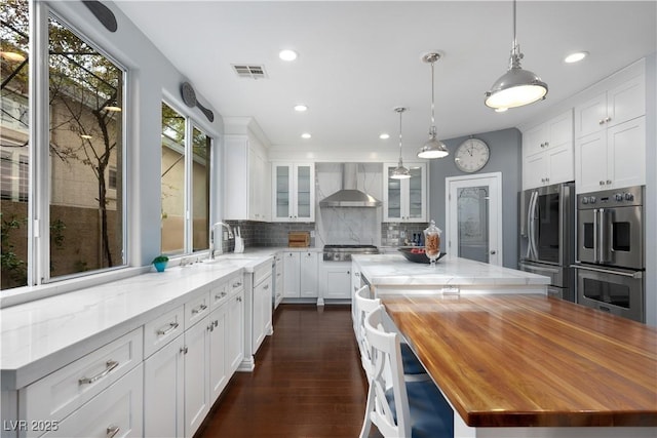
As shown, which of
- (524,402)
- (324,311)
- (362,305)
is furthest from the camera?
(324,311)

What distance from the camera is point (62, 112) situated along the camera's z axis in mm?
1705

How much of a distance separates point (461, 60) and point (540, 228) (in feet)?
7.92

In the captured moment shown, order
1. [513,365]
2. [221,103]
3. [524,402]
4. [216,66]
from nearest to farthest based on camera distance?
[524,402] → [513,365] → [216,66] → [221,103]

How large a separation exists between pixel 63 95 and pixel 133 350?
1.47 meters

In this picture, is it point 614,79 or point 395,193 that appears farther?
point 395,193

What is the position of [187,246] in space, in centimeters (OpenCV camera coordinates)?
(-145, 29, 322)

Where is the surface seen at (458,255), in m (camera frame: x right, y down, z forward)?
(2.05, 0.58, 4.94)

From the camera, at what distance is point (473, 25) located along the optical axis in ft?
6.95

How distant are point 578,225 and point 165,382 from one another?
3905mm

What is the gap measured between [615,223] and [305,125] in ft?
11.5

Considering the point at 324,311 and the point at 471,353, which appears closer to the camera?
the point at 471,353

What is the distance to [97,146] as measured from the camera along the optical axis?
198 centimetres

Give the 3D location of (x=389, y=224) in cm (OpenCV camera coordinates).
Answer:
(112, 9, 574)

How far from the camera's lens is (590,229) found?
122 inches

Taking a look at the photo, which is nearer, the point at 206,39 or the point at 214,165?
the point at 206,39

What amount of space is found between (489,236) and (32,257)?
492cm

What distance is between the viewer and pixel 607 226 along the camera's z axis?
290 centimetres

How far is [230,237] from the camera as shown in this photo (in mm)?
4309

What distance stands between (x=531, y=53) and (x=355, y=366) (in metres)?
3.01

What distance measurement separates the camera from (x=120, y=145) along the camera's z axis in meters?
2.17

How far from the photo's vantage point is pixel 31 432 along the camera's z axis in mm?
792

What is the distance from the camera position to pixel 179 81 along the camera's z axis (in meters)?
2.82
